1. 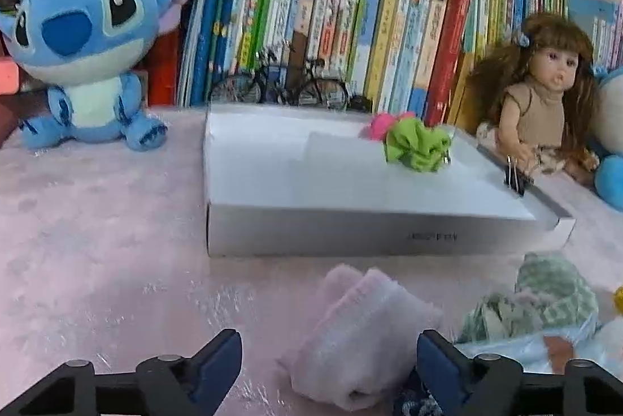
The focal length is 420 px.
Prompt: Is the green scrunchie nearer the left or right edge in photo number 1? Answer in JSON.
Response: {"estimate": "right"}

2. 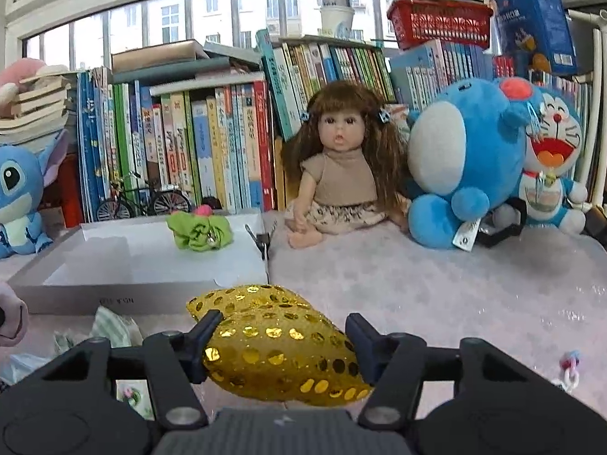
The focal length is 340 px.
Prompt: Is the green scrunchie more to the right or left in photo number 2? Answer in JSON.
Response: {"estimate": "left"}

